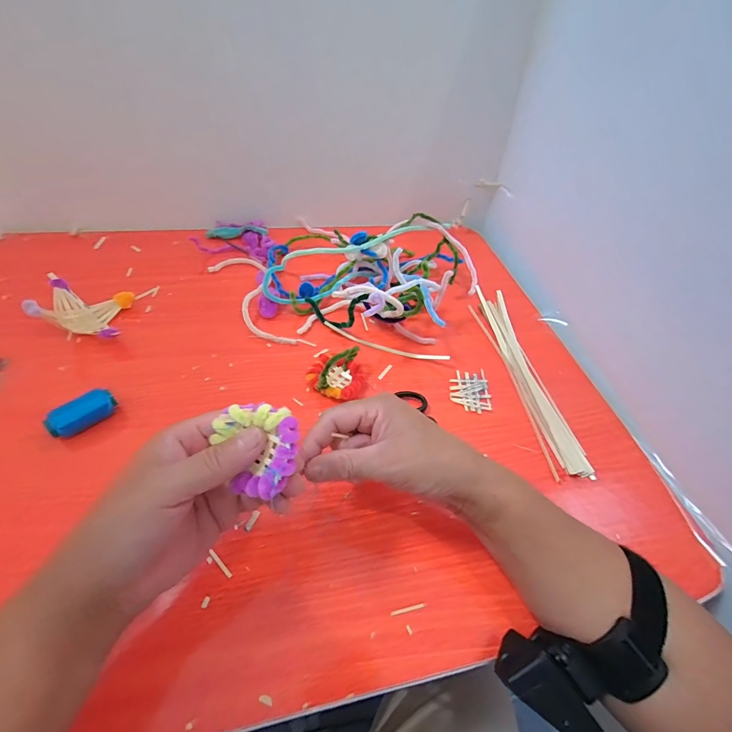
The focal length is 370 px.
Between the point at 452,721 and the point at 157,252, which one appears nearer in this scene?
the point at 452,721

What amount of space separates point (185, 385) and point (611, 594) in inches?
15.68

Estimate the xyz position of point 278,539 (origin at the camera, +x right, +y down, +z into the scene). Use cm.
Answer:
(-7.0, 14.0, 30.2)

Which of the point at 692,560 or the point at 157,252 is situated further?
the point at 157,252

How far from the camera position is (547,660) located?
23.0 cm

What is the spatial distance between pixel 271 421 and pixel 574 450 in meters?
0.311

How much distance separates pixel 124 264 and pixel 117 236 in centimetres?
7.3

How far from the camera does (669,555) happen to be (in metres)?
0.321

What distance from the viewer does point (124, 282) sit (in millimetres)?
496

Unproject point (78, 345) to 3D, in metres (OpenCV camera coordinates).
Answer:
(-0.319, -0.023, 0.414)

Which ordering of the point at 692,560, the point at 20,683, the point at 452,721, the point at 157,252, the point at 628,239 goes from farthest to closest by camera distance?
1. the point at 157,252
2. the point at 452,721
3. the point at 628,239
4. the point at 692,560
5. the point at 20,683

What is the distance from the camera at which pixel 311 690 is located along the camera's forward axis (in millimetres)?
243

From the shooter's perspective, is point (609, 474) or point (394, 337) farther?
point (394, 337)

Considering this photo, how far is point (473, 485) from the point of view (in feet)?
0.826

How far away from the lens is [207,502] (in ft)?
0.777

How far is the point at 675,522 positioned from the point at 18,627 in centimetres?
47.0

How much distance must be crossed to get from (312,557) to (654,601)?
0.230m

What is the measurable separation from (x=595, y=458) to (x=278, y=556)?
0.318m

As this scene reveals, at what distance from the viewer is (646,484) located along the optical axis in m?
0.359

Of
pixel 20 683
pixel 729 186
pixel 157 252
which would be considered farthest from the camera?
pixel 157 252

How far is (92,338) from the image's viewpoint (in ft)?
1.374

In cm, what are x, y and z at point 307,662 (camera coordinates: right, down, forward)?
(-4.0, 20.0, 25.2)

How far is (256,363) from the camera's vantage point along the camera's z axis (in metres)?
0.420
